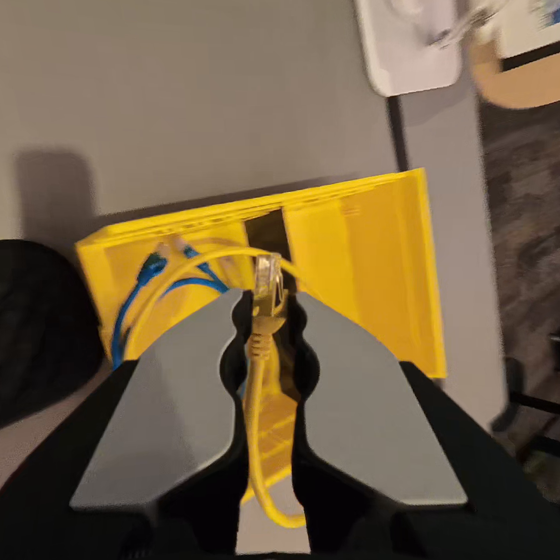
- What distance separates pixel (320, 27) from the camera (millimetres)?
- Estimated at 426 mm.
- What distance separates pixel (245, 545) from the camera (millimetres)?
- Estimated at 395 mm.
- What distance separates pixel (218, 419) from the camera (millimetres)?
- Estimated at 77 mm.
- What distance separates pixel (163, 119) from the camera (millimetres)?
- Estimated at 342 mm.
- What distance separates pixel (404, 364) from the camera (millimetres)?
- Estimated at 93 mm.
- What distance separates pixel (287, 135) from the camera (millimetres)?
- Estimated at 409 mm.
